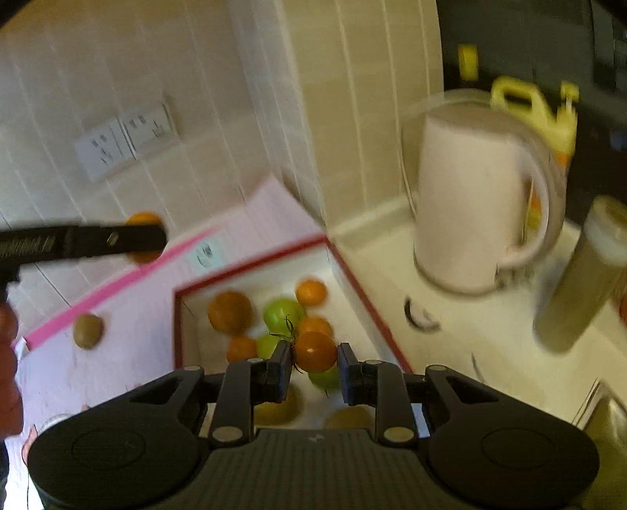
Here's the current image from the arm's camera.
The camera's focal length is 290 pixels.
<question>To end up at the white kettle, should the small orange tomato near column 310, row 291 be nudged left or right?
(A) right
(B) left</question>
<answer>A</answer>
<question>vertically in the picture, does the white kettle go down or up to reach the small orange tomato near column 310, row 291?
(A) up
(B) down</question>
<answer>B</answer>
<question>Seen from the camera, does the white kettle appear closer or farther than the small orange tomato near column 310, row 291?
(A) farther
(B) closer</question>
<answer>B</answer>
